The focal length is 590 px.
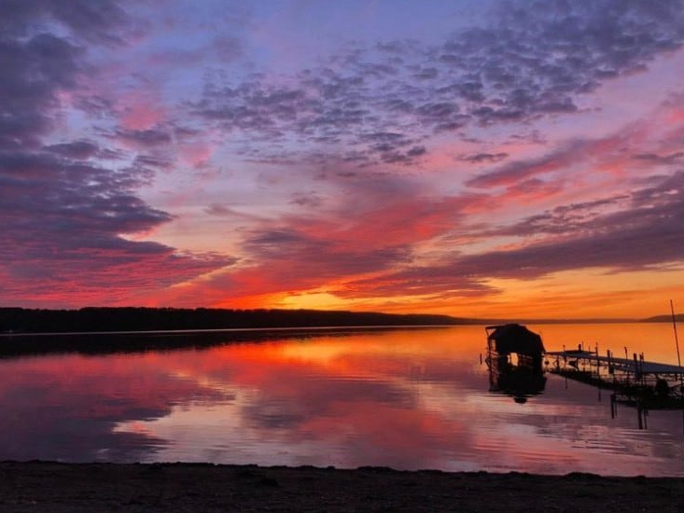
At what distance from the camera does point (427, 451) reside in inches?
1024

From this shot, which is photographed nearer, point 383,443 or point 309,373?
point 383,443

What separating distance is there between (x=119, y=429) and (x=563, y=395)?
1436 inches

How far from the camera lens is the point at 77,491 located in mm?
15808

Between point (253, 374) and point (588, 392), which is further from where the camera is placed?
point (253, 374)

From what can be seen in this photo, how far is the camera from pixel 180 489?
52.5 feet

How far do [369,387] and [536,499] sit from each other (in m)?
38.4

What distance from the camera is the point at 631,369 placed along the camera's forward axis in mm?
58394

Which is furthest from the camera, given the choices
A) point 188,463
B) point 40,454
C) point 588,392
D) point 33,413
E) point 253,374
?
point 253,374

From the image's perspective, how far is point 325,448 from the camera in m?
26.8

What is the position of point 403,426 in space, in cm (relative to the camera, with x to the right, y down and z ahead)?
(340, 940, 3263)

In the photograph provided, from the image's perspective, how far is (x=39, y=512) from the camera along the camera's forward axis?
42.3 feet

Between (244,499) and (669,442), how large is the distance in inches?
909

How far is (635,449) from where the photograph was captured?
26.7 metres

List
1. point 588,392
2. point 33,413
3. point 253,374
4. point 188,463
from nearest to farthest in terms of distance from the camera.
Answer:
point 188,463
point 33,413
point 588,392
point 253,374

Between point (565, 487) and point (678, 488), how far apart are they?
321 cm

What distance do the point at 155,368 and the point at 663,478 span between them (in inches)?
2567

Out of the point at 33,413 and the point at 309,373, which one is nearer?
the point at 33,413

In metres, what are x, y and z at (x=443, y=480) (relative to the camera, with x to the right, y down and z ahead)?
(3.05, 6.72, 17.69)

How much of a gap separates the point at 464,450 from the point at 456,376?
3956 centimetres

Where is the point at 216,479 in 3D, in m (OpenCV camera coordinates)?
(-3.69, 6.56, 17.41)

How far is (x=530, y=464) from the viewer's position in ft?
77.1

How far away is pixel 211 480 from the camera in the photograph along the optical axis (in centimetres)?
1724
